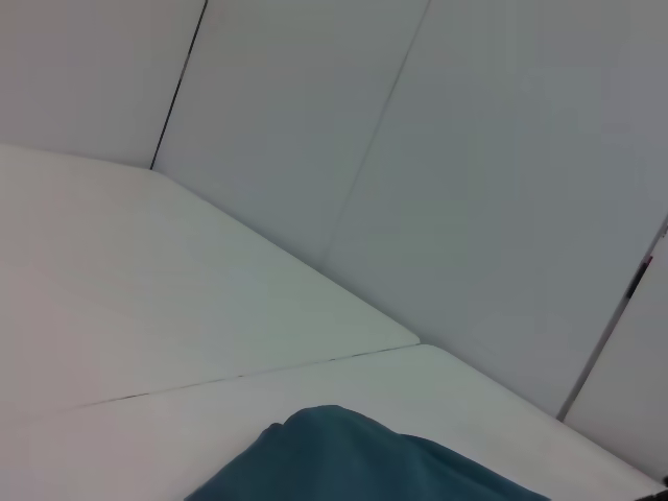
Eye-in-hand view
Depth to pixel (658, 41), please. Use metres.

0.70 metres

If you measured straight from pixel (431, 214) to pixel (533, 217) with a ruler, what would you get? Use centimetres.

13 centimetres

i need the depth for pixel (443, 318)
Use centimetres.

83 centimetres

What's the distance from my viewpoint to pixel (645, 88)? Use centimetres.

70 centimetres

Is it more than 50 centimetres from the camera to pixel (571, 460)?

yes

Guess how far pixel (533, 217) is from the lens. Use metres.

0.77 metres

